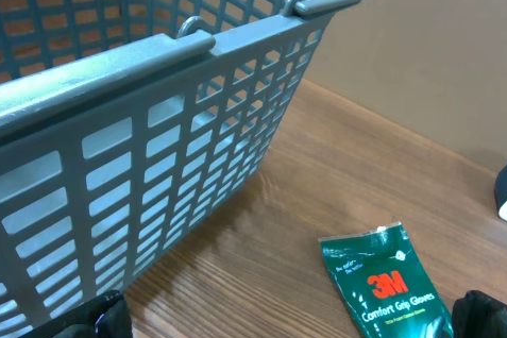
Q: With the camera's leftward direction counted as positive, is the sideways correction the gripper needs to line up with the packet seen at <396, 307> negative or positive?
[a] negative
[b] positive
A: [a] negative
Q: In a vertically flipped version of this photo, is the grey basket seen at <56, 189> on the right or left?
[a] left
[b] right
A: [a] left
